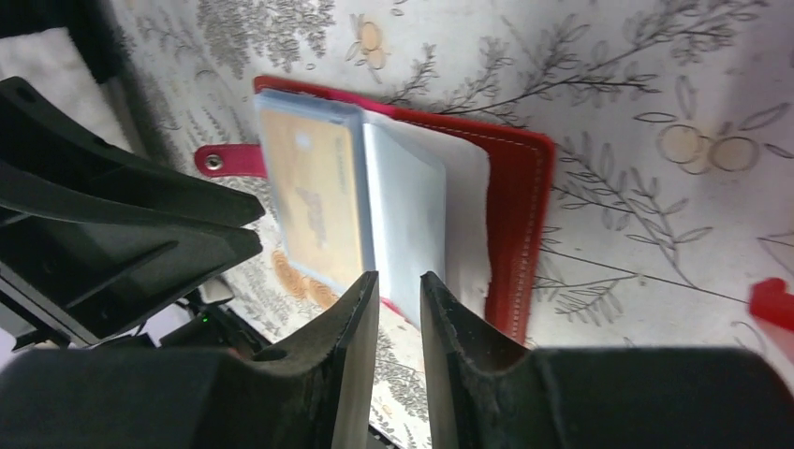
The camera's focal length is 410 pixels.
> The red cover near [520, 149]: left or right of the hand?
Easy: right.
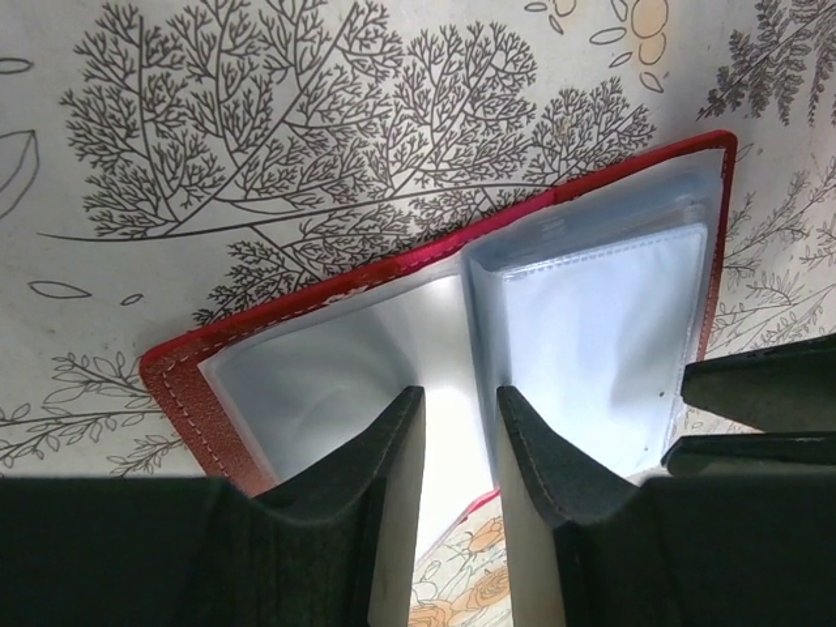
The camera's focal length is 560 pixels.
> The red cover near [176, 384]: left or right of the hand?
Easy: left.
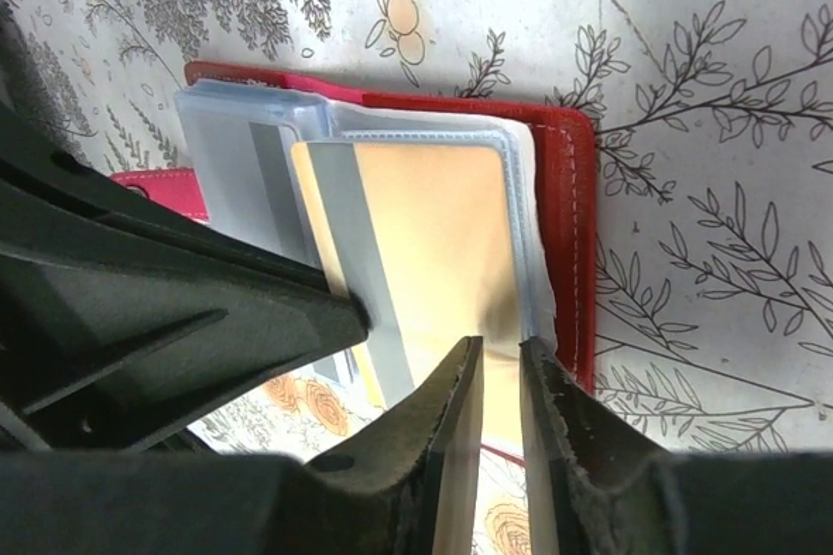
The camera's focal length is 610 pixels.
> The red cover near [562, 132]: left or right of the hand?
Easy: right.
